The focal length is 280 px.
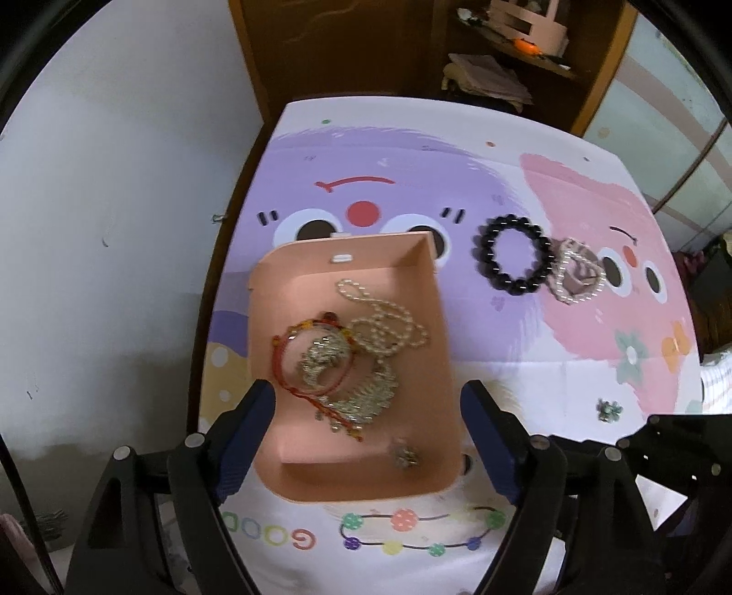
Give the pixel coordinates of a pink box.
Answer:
[426,293]

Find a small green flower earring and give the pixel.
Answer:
(609, 408)

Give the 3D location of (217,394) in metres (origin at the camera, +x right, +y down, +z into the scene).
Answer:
(-0.120, 0.069, 0.202)

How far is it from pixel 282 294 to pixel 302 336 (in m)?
0.040

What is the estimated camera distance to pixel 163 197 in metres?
0.604

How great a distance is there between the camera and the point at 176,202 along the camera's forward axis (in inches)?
26.41

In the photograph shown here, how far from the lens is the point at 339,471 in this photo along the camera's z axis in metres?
0.179

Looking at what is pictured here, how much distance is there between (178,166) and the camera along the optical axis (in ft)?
2.105

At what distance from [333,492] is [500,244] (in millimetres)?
255

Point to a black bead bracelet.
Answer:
(513,254)

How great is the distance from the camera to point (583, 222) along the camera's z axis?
0.262 meters

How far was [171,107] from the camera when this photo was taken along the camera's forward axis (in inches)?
20.49

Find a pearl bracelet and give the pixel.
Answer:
[577,277]

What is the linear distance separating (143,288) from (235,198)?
1.981 feet

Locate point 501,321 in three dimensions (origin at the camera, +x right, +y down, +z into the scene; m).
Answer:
(0.117, 0.009, 0.220)

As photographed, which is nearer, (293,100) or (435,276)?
(435,276)

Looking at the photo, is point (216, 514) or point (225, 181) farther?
point (225, 181)

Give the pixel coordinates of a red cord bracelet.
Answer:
[284,362]

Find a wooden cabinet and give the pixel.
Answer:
(366, 46)

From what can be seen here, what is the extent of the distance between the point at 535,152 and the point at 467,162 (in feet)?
0.445

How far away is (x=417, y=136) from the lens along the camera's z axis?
0.307m

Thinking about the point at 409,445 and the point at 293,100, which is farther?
the point at 293,100

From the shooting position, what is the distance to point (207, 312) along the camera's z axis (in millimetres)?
866
